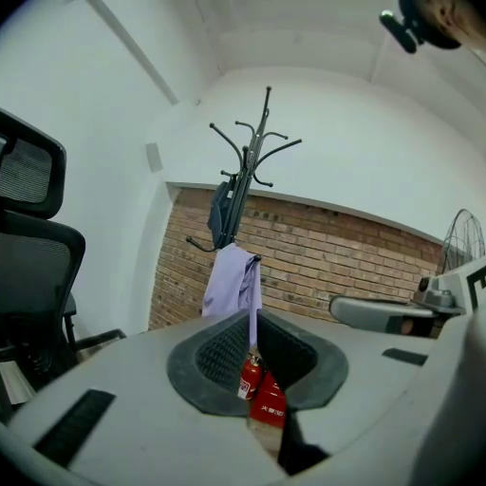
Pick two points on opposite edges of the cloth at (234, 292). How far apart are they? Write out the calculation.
True size ≈ 15.9 cm
Endpoints: (207, 288), (260, 297)
Size in pixels = √((260 - 207)² + (297 - 288)²) = 54 px
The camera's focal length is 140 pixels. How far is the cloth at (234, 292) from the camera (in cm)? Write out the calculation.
Depth = focal length × true size / size in pixels = 140 × 15.9 / 54 = 41.2 cm
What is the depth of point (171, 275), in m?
1.016
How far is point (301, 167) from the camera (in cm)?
75.8
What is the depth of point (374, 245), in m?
0.732
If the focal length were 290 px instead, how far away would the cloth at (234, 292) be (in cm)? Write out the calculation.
Depth = focal length × true size / size in pixels = 290 × 15.9 / 54 = 85.4 cm
